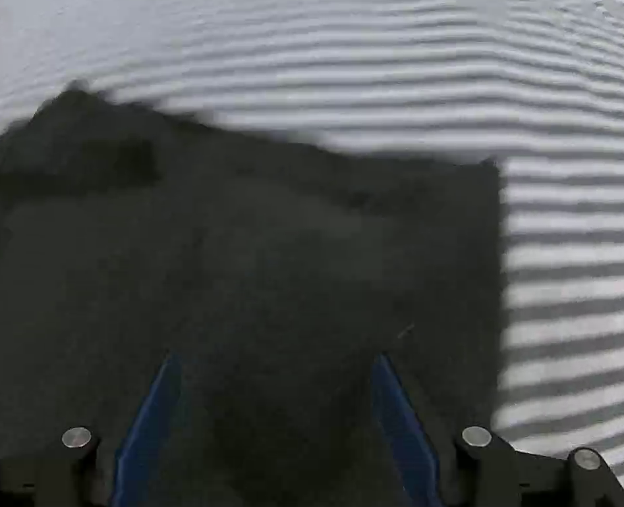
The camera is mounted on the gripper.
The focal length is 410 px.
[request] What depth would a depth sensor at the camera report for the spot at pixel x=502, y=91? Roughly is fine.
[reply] That's 8 inches.
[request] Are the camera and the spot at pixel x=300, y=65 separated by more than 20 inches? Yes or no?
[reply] no
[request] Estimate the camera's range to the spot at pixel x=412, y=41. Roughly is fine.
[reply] Roughly 9 inches.
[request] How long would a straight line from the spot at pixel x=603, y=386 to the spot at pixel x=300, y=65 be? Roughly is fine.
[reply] roughly 10 inches
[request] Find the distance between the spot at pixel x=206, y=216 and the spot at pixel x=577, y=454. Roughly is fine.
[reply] ~6 inches
